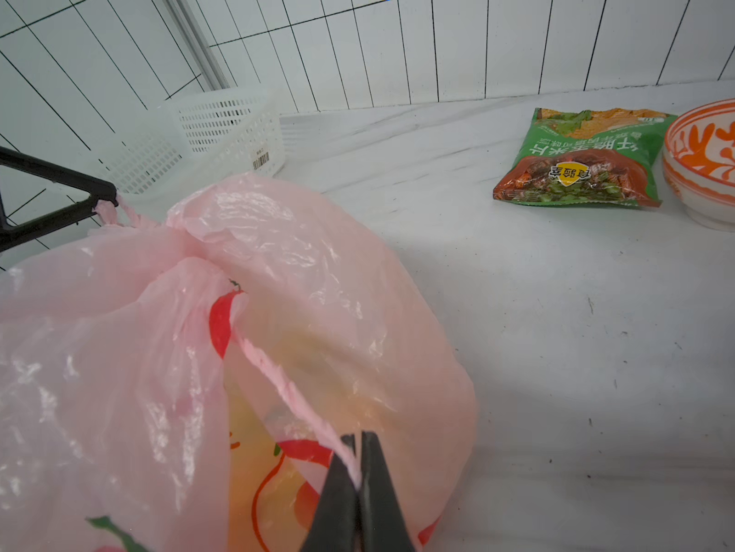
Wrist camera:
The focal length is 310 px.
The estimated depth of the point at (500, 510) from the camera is 0.19 metres.
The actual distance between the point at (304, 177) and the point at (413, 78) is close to 0.26 metres.
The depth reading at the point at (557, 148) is 0.33 metres.
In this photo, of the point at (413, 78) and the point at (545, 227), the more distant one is the point at (413, 78).
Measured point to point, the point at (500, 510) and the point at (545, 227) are 0.23 metres apart.
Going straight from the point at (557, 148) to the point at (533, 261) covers 0.13 metres.
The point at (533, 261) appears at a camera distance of 0.29 metres.
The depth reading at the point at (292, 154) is 0.54 metres.
